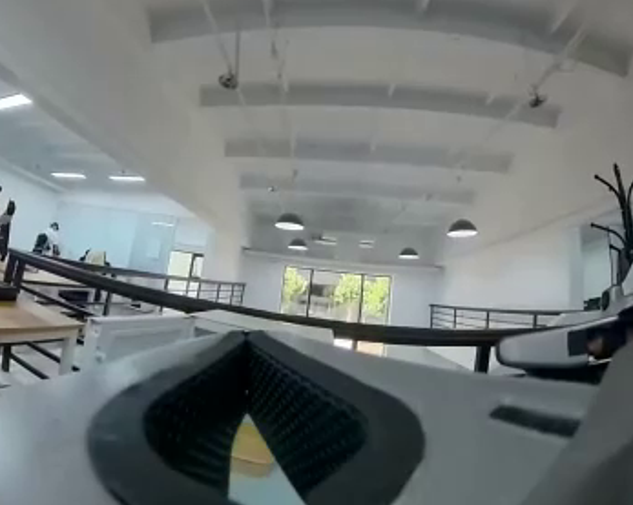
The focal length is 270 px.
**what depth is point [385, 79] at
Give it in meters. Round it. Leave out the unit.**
3.2

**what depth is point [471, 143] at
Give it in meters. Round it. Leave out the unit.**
4.4

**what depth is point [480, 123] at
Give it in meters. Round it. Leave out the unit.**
3.9

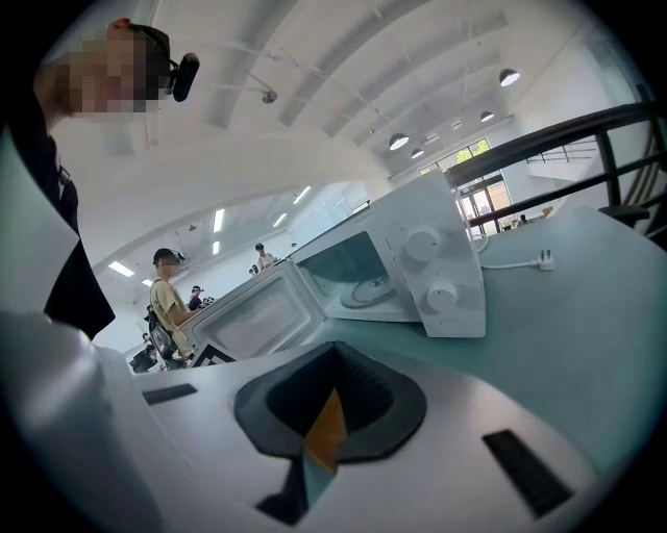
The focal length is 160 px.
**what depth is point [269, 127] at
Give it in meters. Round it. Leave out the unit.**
2.4

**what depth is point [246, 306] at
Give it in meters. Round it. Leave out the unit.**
0.4

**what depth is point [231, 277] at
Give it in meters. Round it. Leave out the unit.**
4.5

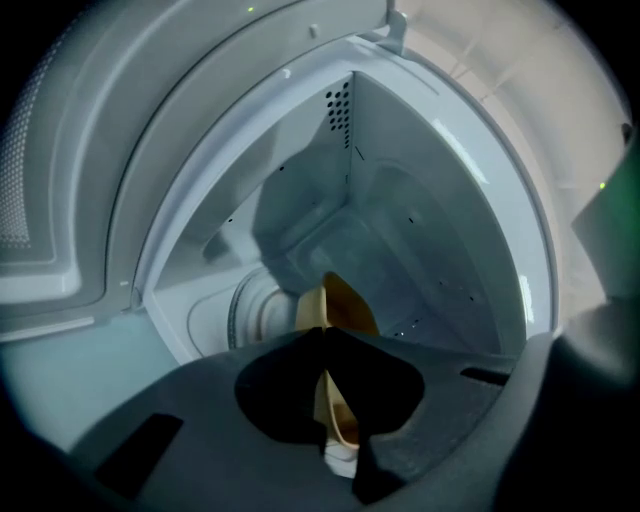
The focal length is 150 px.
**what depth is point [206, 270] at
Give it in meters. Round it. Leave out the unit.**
0.1

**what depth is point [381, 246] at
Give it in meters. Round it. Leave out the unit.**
0.3

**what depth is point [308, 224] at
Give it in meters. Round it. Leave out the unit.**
0.3

